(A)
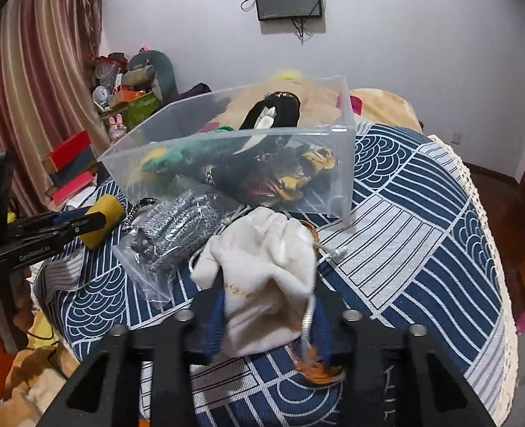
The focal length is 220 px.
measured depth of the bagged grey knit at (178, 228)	155 millimeters
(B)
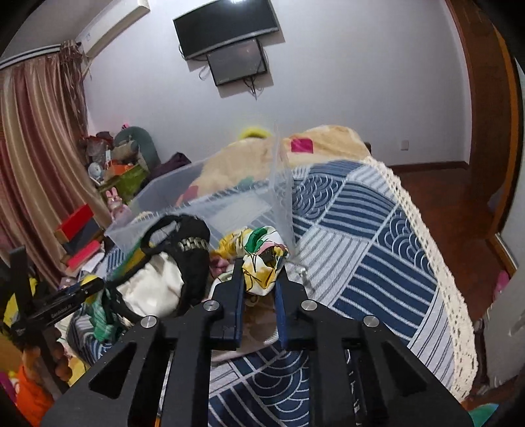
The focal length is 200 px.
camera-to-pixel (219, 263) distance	145 millimeters
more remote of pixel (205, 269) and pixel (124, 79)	Pixel (124, 79)
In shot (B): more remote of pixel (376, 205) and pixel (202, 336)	Pixel (376, 205)
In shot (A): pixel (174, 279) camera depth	153 millimeters
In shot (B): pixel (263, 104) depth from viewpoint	1364 millimeters
